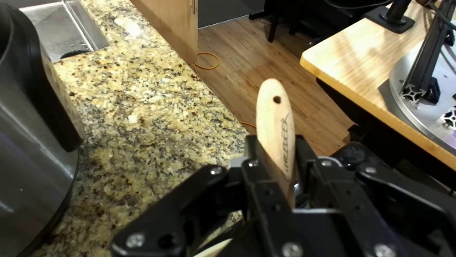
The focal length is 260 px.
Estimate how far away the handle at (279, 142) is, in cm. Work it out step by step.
Physical size: about 1.9 cm
Opposite edges: (261, 144), (295, 142)
Size in pixels = sqrt((295 - 261)^2 + (144 - 142)^2) = 34 px
Depth = focal length * physical size / size in pixels = 260 * 1.9 / 34 = 14.5 cm
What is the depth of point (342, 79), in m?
0.421
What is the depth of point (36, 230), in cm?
22.3
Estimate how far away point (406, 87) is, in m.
0.377
